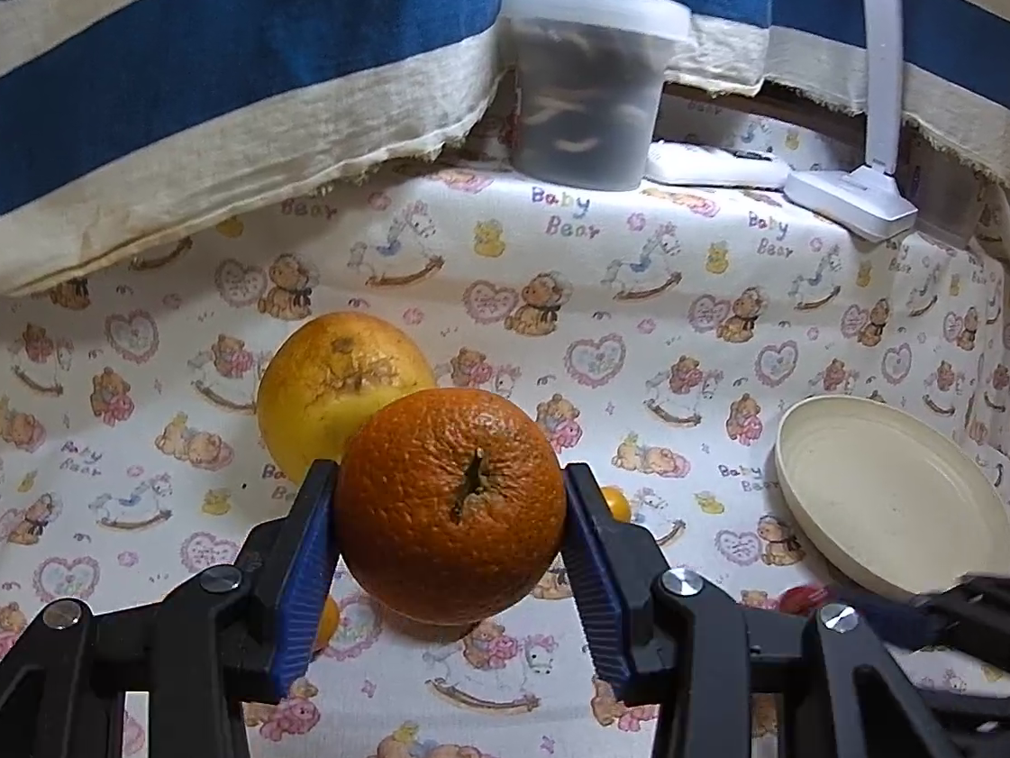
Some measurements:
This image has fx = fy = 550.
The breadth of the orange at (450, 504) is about 0.044 metres.
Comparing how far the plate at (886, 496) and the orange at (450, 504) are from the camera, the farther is the plate.
